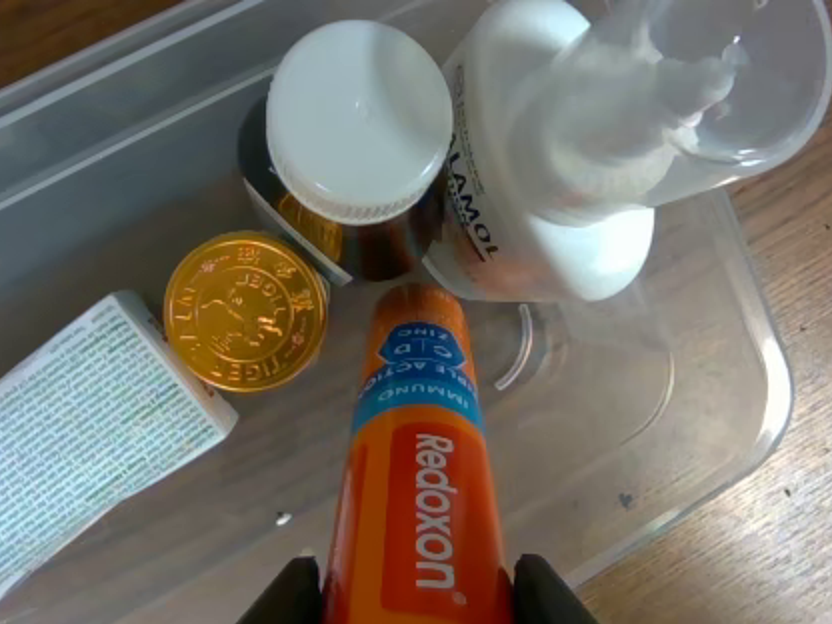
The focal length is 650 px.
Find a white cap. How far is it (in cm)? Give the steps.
Pixel: (357, 101)
Endpoints: (267, 123), (451, 123)
Apparent size = 451 - 267 = 184 px
Real size ≈ 2.9 cm
Distance from the camera = focal length · real size / apparent size = 650 · 2.9 / 184 = 10.2 cm
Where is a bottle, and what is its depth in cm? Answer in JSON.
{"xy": [625, 111], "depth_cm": 9.2}
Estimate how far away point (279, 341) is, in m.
0.163
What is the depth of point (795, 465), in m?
0.260
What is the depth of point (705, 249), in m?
0.157
